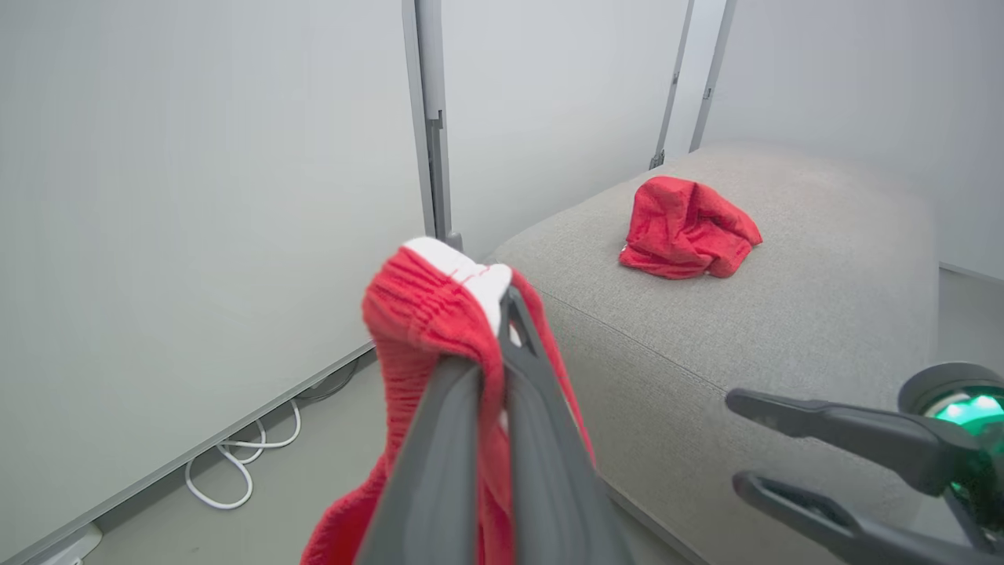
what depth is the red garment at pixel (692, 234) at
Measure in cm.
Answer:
47.5
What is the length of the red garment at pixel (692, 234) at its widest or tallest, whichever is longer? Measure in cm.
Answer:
16.3
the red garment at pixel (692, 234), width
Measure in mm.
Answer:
115
